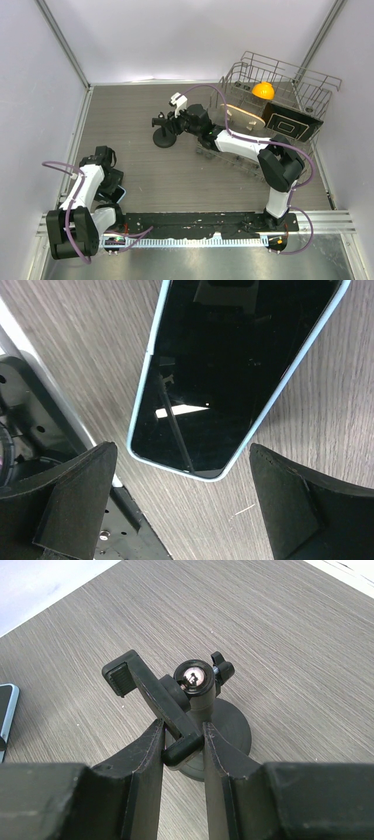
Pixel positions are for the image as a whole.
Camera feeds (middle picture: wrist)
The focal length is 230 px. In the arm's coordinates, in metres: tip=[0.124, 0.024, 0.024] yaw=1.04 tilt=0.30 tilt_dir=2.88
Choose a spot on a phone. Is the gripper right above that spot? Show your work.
Phone: pixel (227, 367)
Where the gripper would land: (183, 438)
Gap right in the picture ≈ 0.025 m
Gap up in the picture ≈ 0.053 m
Picture right, in the arm's axes = (cos(yaw), sin(yaw)) = (cos(1.04), sin(1.04)) = (0.506, 0.862)
Picture up, in the arm's axes = (-sin(yaw), cos(yaw)) = (-0.862, 0.506)
Move = gap right * picture right + gap up * picture up = 0.025 * (0.506, 0.862) + 0.053 * (-0.862, 0.506) = (-0.033, 0.048) m
New position = tip + move = (0.124, 0.024) + (-0.033, 0.048) = (0.091, 0.072) m
Distance to move = sqrt((-0.033)^2 + 0.048^2) = 0.058 m
Lined up (within 0.02 m)? 0.058 >= 0.02, so no
